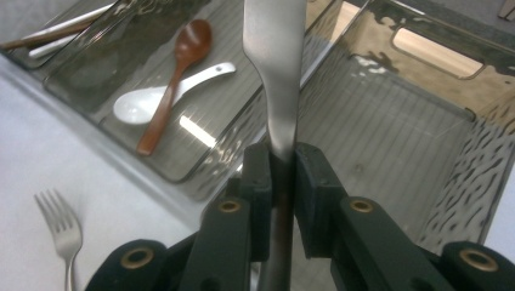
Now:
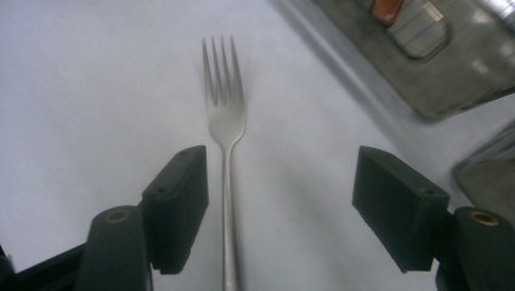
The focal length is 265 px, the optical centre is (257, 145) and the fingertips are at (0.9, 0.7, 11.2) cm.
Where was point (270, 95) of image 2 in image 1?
[96, 214]
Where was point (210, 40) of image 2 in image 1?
[40, 194]
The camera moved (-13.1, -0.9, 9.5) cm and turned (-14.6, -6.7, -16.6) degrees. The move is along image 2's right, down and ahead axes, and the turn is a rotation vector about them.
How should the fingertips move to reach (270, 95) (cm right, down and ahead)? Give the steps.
Same point in image 1: (96, 214)
Lens distortion: small
Without the rotation = (96, 214) rotated by (14.6, 6.7, 16.6) degrees = (135, 103)
Disparity in x = 135 - 270 = -135 px
Pixels from centre = 135 - 257 = -122 px
Depth = (focal length * move right - pixels from centre * move ahead) / disparity = (265 * (-13.1) - (-122) * 9.5) / (-135) = (-3471.5 - (-1159)) / (-135) = -2312.5 / (-135) = 17.1 cm
Right of the camera = (x - centre x) * depth / focal length = (270 - 257) * 17.1 / 265 = 0.8 cm
Down from the camera = (y - centre y) * depth / focal length = (95 - 145) * 17.1 / 265 = -3.2 cm
From the fingertips = (right, down, depth) - fingertips = (0.8, -3.2, 17.1) - (0.9, 0.7, 11.2) = (-0.1, -3.9, 5.9) cm
Between the fingers? no
